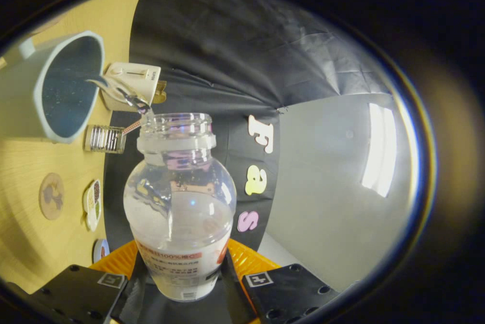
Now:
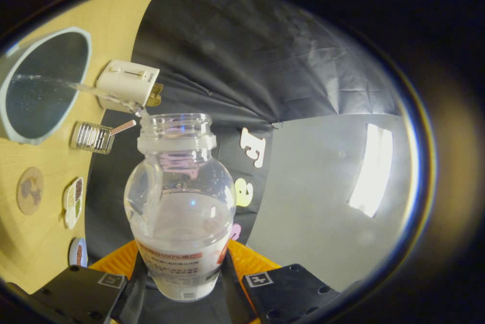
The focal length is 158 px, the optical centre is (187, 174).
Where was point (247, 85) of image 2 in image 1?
[247, 74]
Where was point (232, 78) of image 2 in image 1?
[231, 68]
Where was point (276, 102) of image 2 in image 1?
[278, 88]
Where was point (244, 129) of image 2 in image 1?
[250, 116]
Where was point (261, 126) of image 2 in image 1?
[266, 112]
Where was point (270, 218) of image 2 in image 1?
[285, 204]
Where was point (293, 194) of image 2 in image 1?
[306, 178]
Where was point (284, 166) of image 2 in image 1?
[294, 150]
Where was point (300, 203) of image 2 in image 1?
[314, 187]
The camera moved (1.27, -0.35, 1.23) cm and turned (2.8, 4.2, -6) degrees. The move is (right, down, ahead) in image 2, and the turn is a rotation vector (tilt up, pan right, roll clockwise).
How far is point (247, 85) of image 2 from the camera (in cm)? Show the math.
Match in image 1: (247, 74)
Lens distortion: too large to triangulate
Depth by eye: about 87.4 cm
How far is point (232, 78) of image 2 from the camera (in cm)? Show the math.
Match in image 1: (231, 68)
Lens distortion: too large to triangulate
Depth by eye: about 82.5 cm
